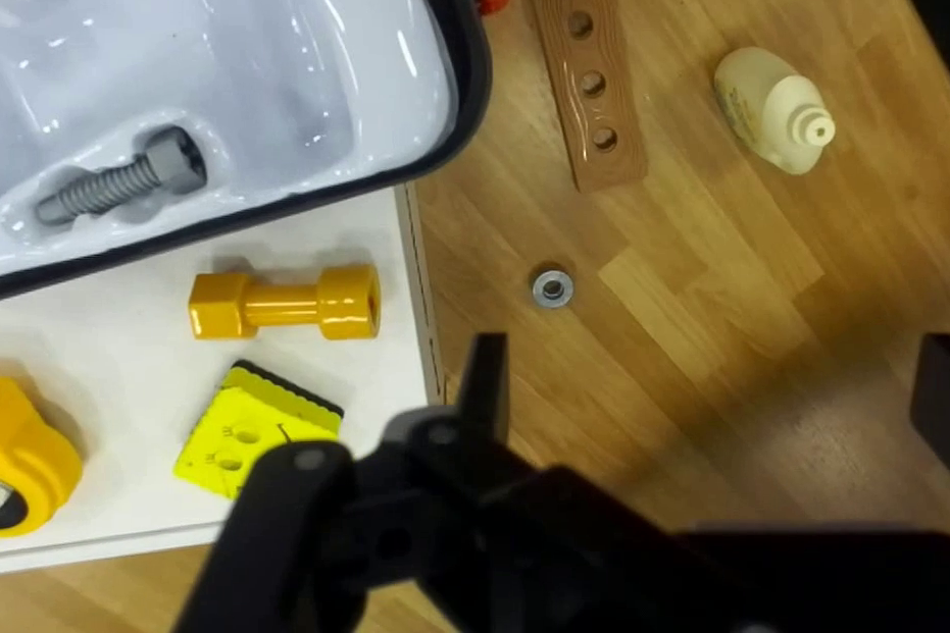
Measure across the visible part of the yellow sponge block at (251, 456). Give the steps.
Real size ≈ 5.6 cm
Opposite edges: (229, 500), (289, 387)
Size in pixels = sqrt((289 - 229)^2 + (500 - 387)^2) = 128 px
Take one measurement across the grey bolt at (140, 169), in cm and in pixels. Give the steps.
Real size ≈ 4.6 cm
Opposite edges: (57, 191), (200, 154)
Size in pixels = sqrt((200 - 57)^2 + (191 - 154)^2) = 148 px
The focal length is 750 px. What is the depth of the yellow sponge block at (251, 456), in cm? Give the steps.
Depth = focal length * real size / size in pixels = 750 * 5.6 / 128 = 32.8 cm
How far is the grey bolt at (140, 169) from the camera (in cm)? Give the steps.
Depth = focal length * real size / size in pixels = 750 * 4.6 / 148 = 23.3 cm
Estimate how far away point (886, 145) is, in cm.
44.7
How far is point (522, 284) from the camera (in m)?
0.452
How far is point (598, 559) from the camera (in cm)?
8.2
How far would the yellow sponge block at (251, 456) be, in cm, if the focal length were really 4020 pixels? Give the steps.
Depth = focal length * real size / size in pixels = 4020 * 5.6 / 128 = 175.9 cm
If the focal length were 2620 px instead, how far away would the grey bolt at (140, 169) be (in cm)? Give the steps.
Depth = focal length * real size / size in pixels = 2620 * 4.6 / 148 = 81.4 cm
